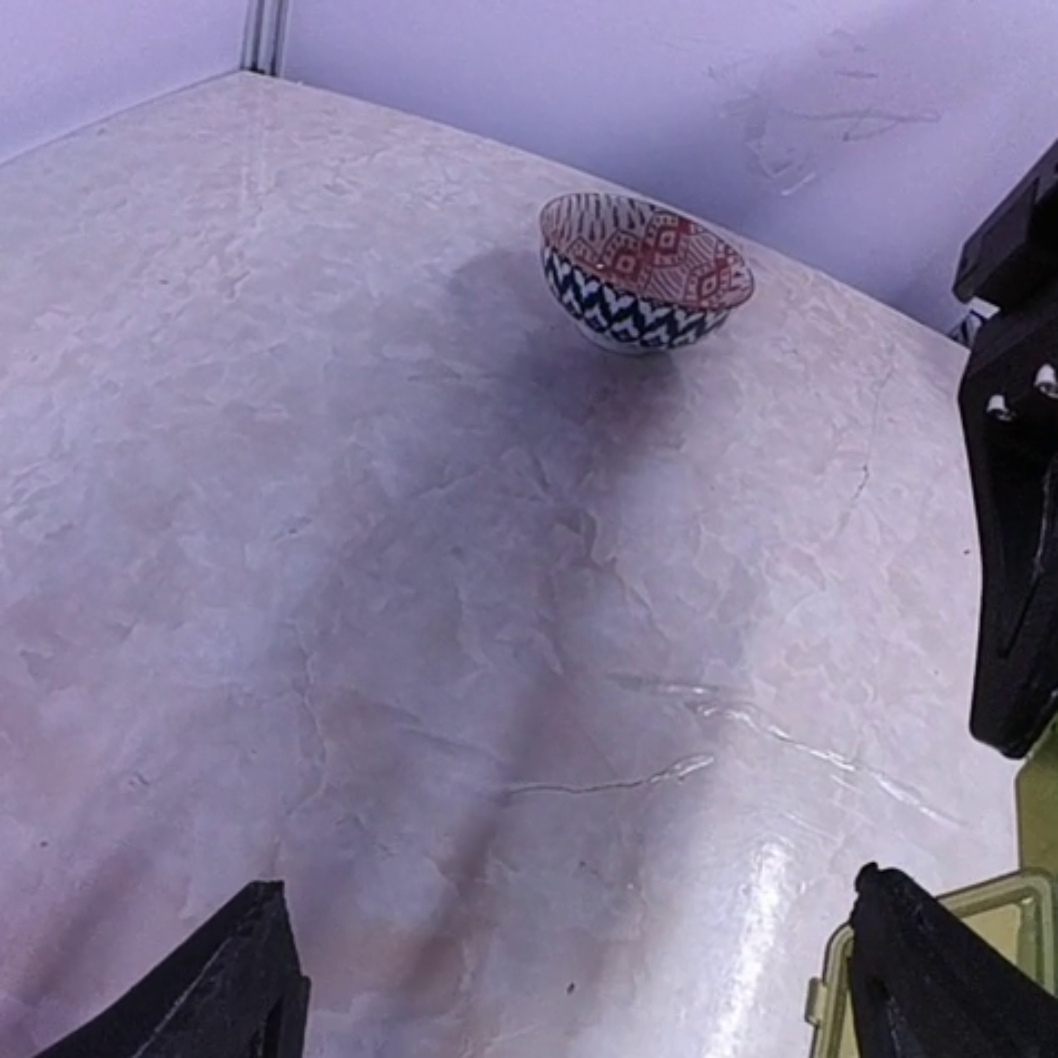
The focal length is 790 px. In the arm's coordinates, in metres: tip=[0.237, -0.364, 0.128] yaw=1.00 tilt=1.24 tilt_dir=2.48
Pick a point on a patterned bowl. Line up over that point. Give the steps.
Patterned bowl: at (645, 267)
Going straight down, the gripper lands at: (463, 1035)
Offset right in the picture ≈ 0.074 m
Offset up in the picture ≈ 0.390 m
Picture right, in the arm's axes = (cos(yaw), sin(yaw)) = (cos(1.00), sin(1.00)) = (0.540, 0.841)
Picture up, in the arm's axes = (-sin(yaw), cos(yaw)) = (-0.841, 0.540)
Move = offset right × picture right + offset up × picture up = 0.074 × (0.540, 0.841) + 0.390 × (-0.841, 0.540) = (-0.288, 0.273) m
Target = tip + move = (0.237, -0.364) + (-0.288, 0.273) = (-0.051, -0.091) m
Distance to move = √((-0.288)² + 0.273²) = 0.397 m
Lined up already (within 0.02 m)? 0.397 ≥ 0.02, so no
